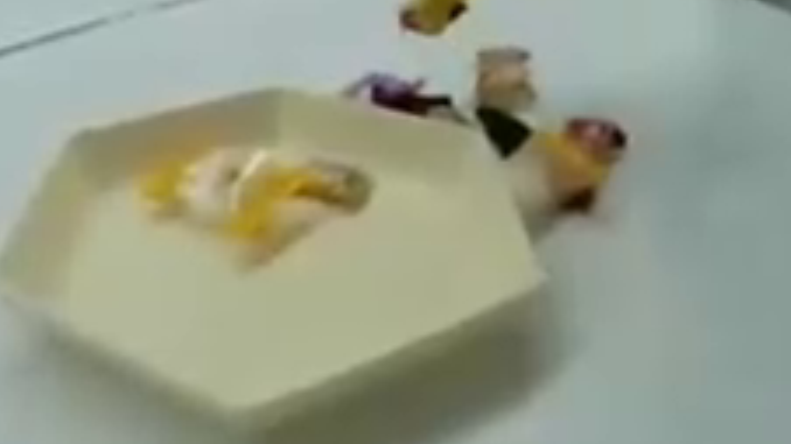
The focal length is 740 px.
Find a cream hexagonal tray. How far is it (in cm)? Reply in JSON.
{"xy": [253, 340], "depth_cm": 26.8}
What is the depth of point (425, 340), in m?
0.24
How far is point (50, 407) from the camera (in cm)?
24.5
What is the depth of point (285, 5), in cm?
63.8
